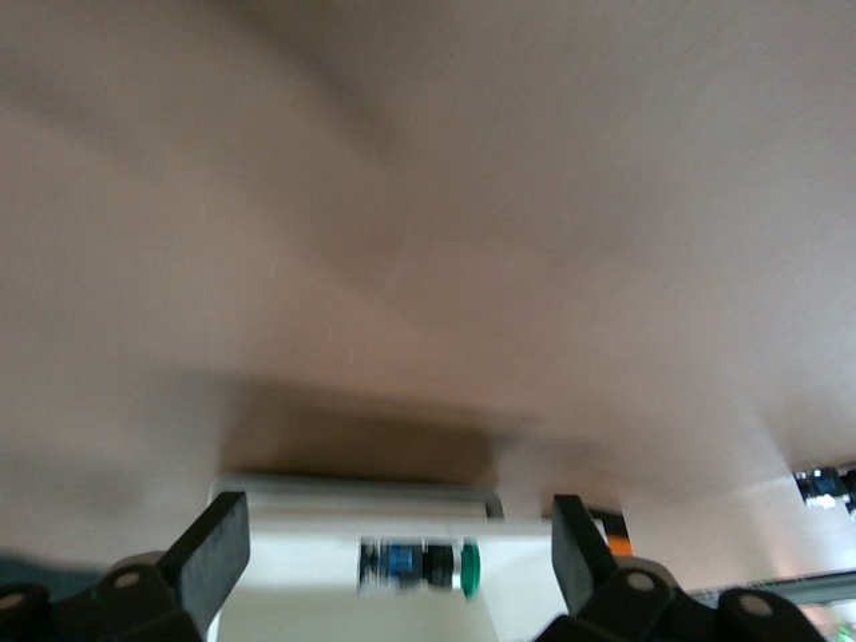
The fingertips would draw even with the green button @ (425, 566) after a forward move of 321 millimeters.
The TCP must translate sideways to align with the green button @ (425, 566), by 4 millimeters to the right.
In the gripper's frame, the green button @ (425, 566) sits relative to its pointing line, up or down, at 199 millimeters down.
